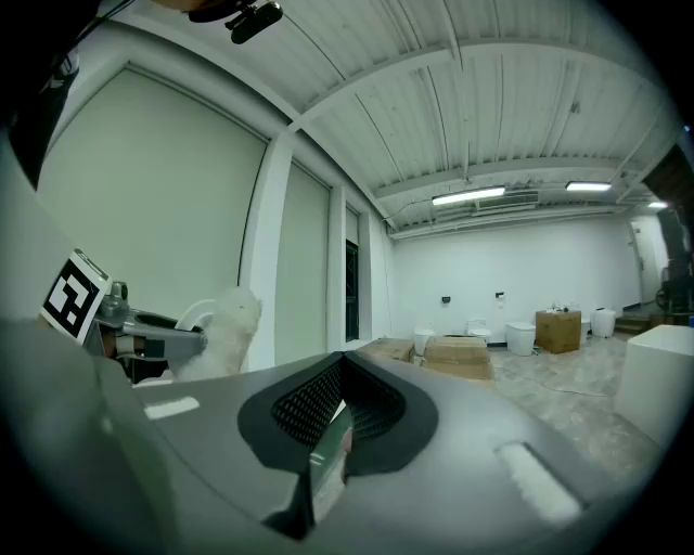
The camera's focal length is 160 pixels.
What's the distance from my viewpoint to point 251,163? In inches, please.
45.0
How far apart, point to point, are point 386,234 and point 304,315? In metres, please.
2.525
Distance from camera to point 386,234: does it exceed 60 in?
Yes.
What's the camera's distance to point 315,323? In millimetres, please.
1643
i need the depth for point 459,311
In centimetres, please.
279.2
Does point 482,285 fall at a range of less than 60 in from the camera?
No.
